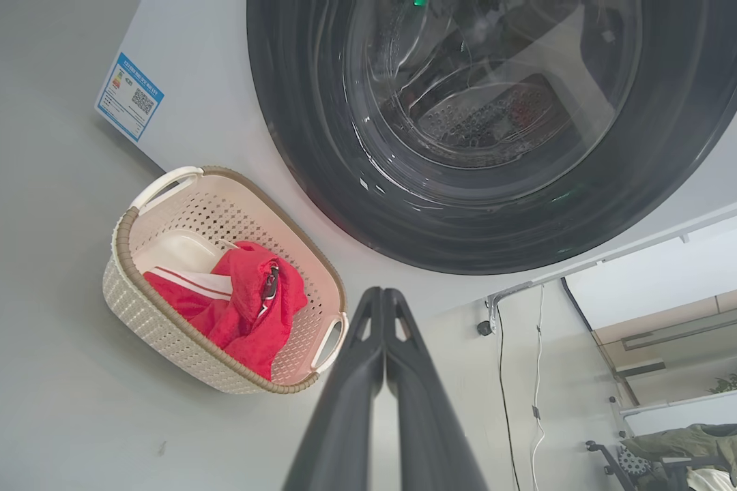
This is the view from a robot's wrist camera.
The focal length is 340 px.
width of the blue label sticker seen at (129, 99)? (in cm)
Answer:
7.1 cm
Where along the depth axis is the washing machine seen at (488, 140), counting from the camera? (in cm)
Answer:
41.3 cm
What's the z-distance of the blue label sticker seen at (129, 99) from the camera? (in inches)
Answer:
16.7 in
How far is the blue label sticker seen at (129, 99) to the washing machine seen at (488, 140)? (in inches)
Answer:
18.3 in
